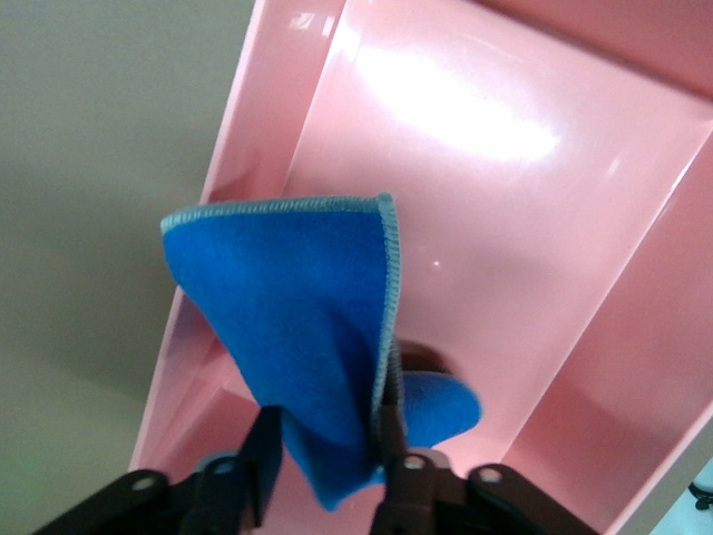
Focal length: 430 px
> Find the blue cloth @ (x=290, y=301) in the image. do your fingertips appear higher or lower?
lower
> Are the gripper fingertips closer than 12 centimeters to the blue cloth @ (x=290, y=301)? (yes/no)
yes
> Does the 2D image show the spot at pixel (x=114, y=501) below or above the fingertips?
below
